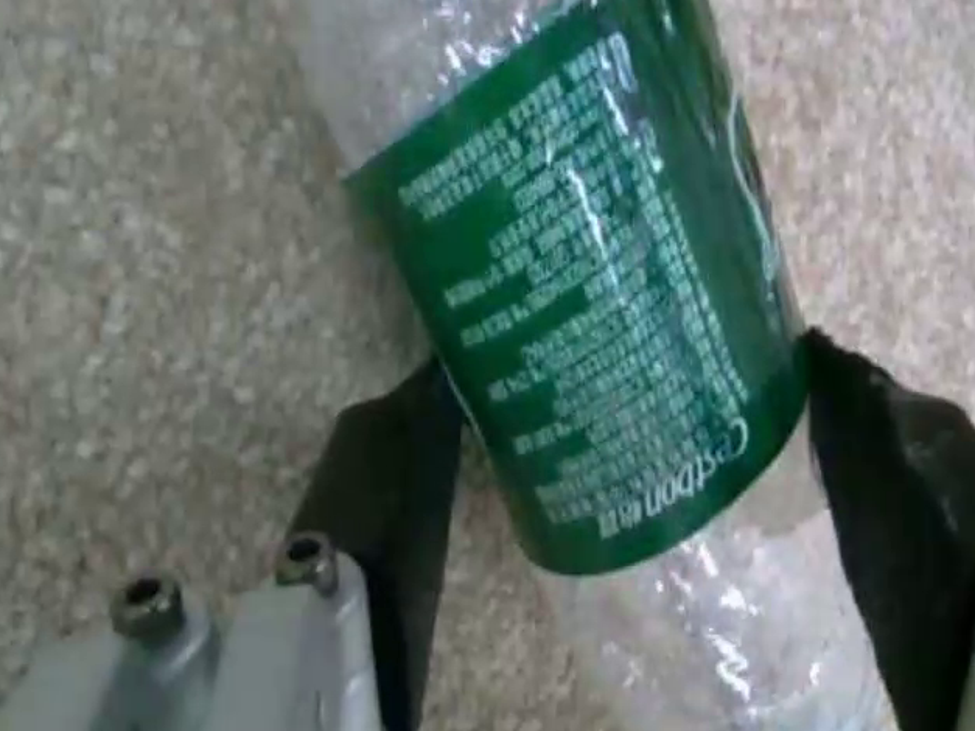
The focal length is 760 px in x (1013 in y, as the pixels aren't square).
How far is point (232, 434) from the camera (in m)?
0.117
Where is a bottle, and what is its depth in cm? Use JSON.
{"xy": [526, 95], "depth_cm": 10.5}
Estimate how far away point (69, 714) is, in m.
0.069
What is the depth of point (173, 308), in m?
0.113
